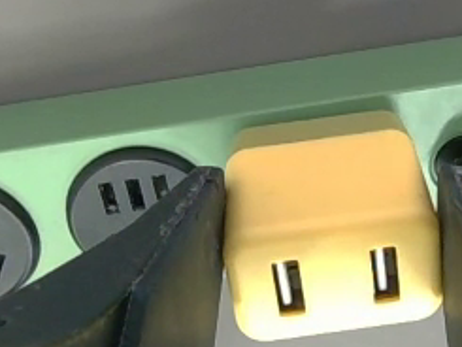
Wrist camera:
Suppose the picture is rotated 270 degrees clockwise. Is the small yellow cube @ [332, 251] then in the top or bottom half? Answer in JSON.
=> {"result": "top"}
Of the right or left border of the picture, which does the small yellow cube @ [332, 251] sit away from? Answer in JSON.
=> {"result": "left"}
